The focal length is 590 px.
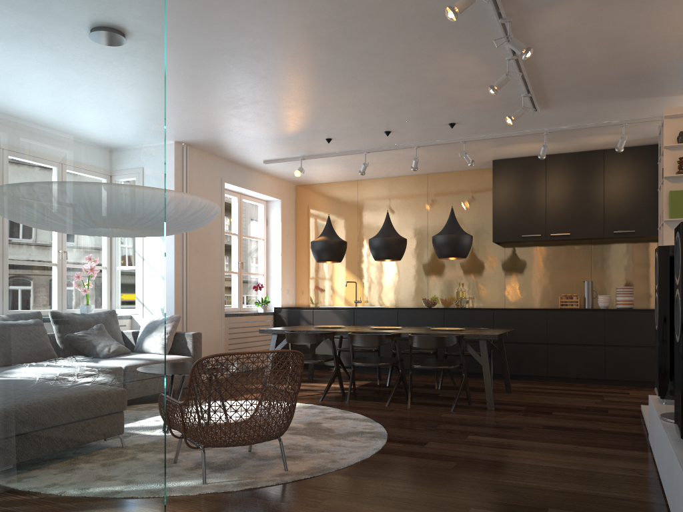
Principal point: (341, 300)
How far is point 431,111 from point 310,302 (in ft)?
13.8

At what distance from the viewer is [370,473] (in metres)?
3.35

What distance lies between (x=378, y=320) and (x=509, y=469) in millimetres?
4596

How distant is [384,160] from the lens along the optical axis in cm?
759

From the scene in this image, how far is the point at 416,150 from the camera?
270 inches

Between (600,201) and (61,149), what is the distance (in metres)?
6.23

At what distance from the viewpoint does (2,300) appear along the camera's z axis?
8.93 feet

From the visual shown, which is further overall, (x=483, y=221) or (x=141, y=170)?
(x=483, y=221)

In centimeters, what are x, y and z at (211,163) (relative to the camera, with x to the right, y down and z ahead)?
(-161, -169, 730)

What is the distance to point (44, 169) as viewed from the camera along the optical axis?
8.56 feet

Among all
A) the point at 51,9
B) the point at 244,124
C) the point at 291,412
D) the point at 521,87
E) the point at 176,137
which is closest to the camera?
the point at 51,9

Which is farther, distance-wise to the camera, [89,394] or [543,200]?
[543,200]

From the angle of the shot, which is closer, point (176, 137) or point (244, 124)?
point (244, 124)

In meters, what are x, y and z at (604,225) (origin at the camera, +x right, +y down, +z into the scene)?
(3.13, -0.90, 7.01)

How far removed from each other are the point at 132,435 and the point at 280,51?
303cm

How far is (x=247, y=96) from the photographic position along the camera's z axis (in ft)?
17.1

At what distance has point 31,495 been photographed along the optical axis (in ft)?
8.67

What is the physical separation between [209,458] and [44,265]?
161 centimetres

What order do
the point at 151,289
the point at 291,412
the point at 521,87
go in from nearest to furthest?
1. the point at 151,289
2. the point at 291,412
3. the point at 521,87

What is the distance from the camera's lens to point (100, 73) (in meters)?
2.47

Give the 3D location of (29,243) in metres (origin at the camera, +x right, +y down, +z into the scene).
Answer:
(-1.40, -0.26, 2.65)

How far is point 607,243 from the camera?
7.44 m

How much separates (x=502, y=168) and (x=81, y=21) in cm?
592
